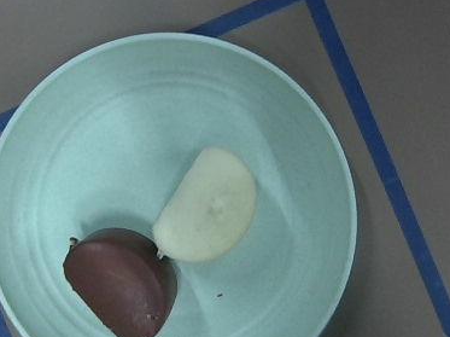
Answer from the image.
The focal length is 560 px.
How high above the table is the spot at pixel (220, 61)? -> Roughly 0.017 m
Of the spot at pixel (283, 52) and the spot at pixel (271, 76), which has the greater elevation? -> The spot at pixel (271, 76)
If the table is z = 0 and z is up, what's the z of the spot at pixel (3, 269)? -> Roughly 0.021 m
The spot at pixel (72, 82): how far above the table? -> Roughly 0.019 m
